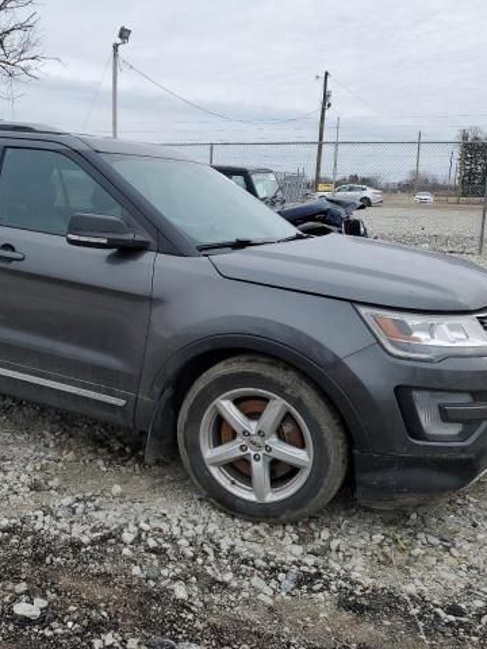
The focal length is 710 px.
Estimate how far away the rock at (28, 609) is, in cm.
264.6
